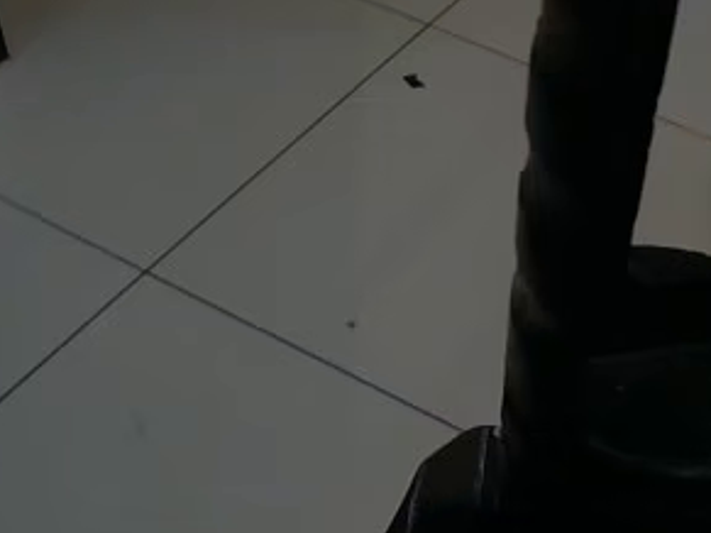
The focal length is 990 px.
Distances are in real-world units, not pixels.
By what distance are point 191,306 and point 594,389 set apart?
0.93 meters

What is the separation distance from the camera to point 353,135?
115.9 centimetres

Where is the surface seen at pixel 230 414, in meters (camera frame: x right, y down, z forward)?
(-0.107, 0.132, 0.900)

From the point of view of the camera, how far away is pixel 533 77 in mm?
61

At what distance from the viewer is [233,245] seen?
103.8cm

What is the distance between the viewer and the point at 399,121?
1.18m

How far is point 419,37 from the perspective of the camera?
1297 millimetres

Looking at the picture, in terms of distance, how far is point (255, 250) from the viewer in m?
1.03

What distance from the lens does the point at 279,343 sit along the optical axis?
0.95 meters

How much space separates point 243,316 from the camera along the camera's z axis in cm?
97.5

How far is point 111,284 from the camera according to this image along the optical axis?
1.00m

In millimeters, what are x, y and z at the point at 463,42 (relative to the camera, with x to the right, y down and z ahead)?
(140, -288, 1290)

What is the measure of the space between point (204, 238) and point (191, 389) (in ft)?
0.61

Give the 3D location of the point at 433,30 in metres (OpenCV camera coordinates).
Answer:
(0.103, -0.307, 1.307)
